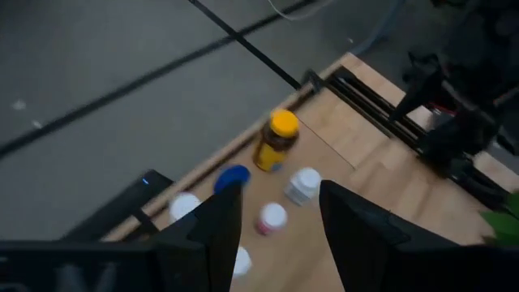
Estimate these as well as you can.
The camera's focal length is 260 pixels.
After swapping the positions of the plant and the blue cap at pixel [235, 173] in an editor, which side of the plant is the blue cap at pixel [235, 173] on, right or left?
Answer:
right
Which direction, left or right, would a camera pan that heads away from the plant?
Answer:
left
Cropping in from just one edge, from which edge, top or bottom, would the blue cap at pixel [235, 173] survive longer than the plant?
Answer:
bottom
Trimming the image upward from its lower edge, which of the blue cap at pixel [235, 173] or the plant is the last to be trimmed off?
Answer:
the blue cap
